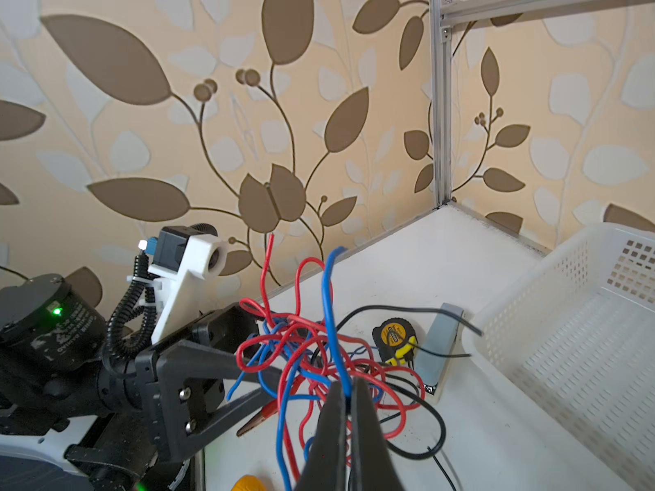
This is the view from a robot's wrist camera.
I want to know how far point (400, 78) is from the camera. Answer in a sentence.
It's about 618 millimetres away.
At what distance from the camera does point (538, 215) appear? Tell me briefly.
Looks like 554 millimetres.
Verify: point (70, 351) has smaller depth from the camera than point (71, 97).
yes
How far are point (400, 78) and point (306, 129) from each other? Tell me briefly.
Around 252 millimetres.
